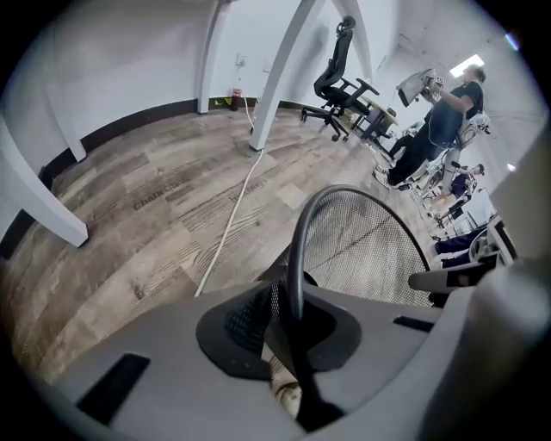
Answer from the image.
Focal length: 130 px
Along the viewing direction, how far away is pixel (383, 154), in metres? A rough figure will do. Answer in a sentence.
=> Pixel (383, 154) sits 2.31 metres from the camera.
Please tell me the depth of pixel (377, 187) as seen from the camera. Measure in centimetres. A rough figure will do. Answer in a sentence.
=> The estimated depth of pixel (377, 187) from the camera is 93 centimetres.
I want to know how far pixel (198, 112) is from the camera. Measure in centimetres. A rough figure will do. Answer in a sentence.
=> The depth of pixel (198, 112) is 61 centimetres.
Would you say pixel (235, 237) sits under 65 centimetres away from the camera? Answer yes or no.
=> Yes.
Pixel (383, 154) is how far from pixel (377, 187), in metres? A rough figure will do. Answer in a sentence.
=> Measured point to point, pixel (377, 187) and pixel (383, 154) are 2.47 metres apart.
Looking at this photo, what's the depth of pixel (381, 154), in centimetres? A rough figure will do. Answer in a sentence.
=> Looking through the camera, pixel (381, 154) is about 232 centimetres away.
